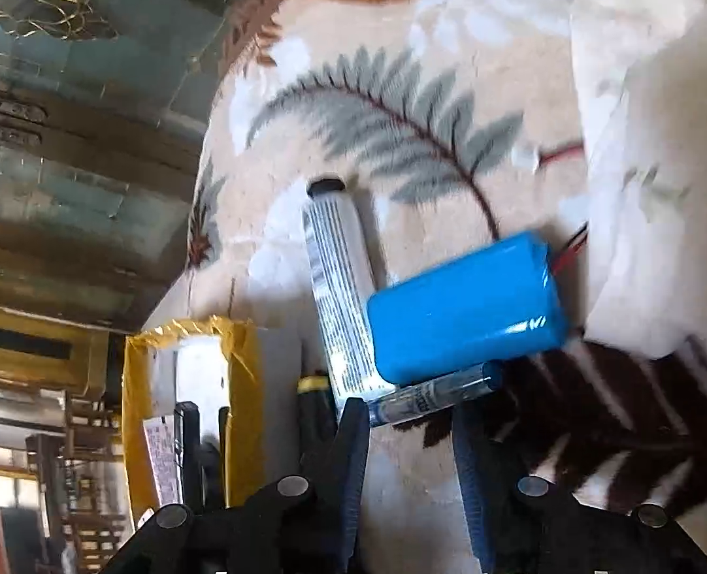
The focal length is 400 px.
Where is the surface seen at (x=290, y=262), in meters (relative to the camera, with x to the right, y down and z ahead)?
(-0.033, -0.013, 0.212)

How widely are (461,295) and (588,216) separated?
44 mm

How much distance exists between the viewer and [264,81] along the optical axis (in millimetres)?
305

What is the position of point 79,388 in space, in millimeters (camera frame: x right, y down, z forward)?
(-1876, 623, 2199)

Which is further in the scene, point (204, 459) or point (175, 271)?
point (175, 271)

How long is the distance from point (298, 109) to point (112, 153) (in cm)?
118.7

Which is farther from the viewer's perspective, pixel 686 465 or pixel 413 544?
pixel 413 544

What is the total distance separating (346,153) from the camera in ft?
0.625

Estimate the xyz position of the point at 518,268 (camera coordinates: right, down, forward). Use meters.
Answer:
(0.045, -0.006, 0.103)

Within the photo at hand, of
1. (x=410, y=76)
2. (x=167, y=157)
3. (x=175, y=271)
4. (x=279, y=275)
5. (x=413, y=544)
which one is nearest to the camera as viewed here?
(x=413, y=544)

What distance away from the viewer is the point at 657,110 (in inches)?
2.40

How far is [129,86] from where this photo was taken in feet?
2.925

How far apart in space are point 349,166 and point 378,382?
0.103m

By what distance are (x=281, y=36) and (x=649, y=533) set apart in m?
0.382

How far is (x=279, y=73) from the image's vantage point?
286 mm

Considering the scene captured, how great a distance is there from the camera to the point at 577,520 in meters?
0.059

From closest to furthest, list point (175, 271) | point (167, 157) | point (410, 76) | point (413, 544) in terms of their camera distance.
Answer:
point (413, 544) → point (410, 76) → point (167, 157) → point (175, 271)

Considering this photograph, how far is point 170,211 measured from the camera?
1422 mm

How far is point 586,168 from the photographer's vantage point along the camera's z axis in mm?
105

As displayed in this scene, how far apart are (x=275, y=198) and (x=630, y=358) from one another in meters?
0.203

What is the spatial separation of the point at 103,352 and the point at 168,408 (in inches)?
100.06

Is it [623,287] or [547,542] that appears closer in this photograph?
[547,542]

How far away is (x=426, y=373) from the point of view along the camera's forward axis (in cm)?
12.7
